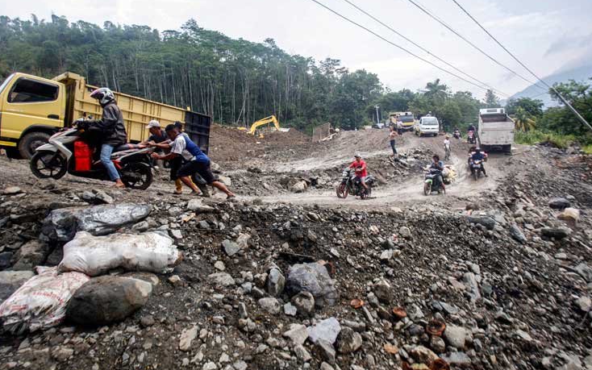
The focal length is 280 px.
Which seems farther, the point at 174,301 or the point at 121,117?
the point at 121,117

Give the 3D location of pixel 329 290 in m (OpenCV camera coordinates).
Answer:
(0.37, 1.19, 3.10)

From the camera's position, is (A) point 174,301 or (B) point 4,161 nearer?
(A) point 174,301

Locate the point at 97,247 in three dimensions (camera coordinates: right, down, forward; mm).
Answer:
(-1800, 572, 2463)

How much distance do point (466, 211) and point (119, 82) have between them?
142 ft

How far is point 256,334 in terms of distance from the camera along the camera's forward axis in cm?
242

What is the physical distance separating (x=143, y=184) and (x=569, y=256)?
28.7 ft

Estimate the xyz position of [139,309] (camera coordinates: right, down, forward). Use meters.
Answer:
(-1.32, 1.05, 2.28)

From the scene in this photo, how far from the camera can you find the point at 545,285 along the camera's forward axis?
4.60 meters

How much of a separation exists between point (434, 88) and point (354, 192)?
175 feet

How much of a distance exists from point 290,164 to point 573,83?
25.8 meters

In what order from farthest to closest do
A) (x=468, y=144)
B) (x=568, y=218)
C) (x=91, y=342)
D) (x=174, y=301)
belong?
(x=468, y=144) → (x=568, y=218) → (x=174, y=301) → (x=91, y=342)

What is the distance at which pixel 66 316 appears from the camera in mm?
2101

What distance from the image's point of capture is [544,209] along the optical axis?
918cm

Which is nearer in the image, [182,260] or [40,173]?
[182,260]

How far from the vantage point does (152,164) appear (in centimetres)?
559

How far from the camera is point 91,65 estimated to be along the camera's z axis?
37.2 metres

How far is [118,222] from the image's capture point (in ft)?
10.4

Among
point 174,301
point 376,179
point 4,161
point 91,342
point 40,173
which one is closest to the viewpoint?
point 91,342

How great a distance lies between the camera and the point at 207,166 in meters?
5.19

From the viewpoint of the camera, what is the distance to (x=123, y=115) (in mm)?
9166

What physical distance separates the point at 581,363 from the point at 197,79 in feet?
141

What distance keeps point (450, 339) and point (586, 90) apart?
30674 millimetres
